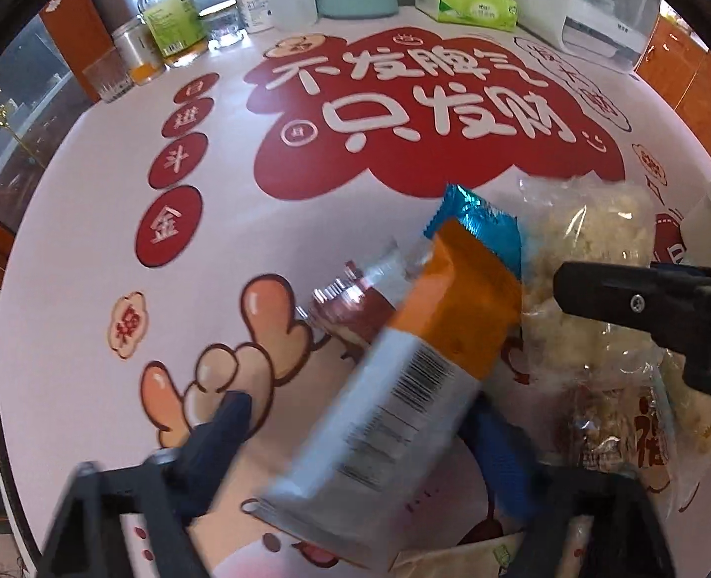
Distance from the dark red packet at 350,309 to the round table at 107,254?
about 7.2 inches
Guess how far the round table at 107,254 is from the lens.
about 6.4 inches
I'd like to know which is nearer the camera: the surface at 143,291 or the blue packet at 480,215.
the blue packet at 480,215
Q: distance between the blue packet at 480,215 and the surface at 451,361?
about 2.7 inches
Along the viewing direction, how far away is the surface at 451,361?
about 3.7 inches
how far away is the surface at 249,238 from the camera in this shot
about 6.1 inches
